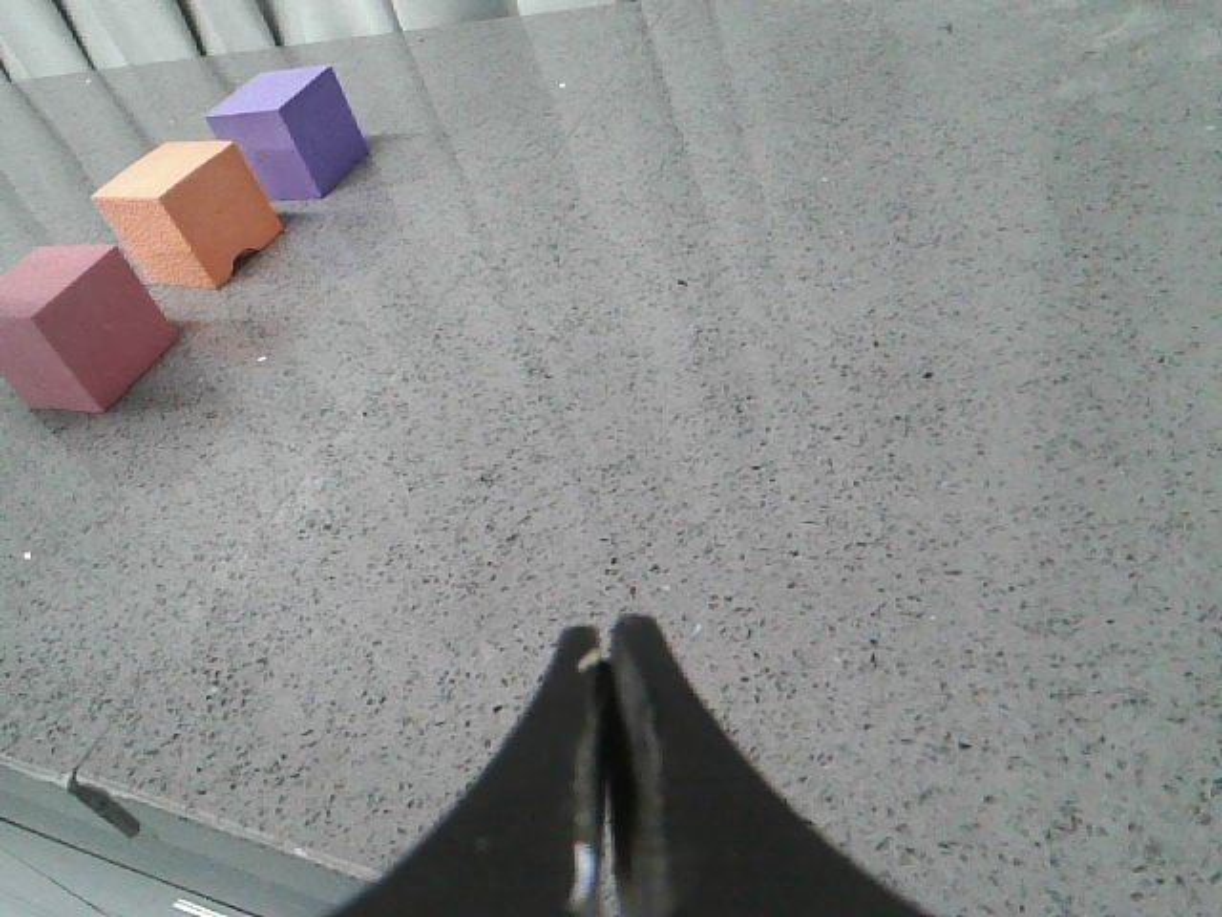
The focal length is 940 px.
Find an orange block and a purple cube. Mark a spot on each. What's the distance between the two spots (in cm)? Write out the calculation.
Orange block: pixel (188, 209), depth ≈ 51.4 cm
Purple cube: pixel (291, 123), depth ≈ 56.7 cm
Gap in the image plane ≈ 7.5 cm
Depth gap = 56.7 − 51.4 = 5.3 cm
Straight-line distance = √(gap in the image plane² + depth gap²) = √(7.5² + 5.3²) = 9.2 cm
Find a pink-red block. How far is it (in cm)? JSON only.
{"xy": [83, 325], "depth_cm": 45.1}
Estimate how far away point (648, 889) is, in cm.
7.1
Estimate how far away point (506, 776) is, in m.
0.079
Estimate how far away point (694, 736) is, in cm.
8.5
